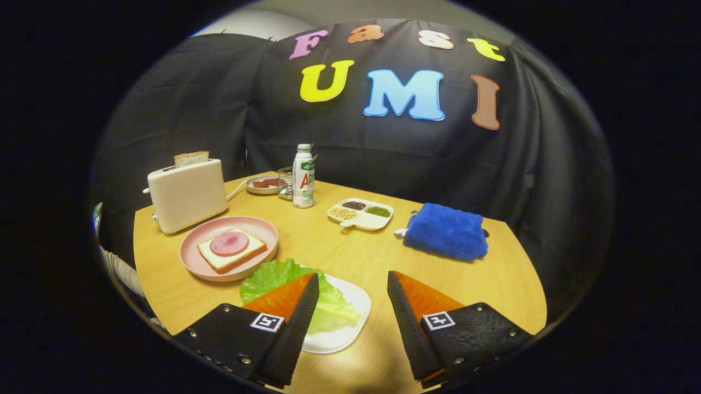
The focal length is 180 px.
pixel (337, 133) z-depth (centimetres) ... 72.0
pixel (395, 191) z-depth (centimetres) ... 73.6
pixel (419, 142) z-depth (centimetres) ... 61.5
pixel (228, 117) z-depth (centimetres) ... 80.3
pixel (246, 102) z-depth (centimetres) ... 81.3
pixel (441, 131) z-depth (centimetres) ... 56.0
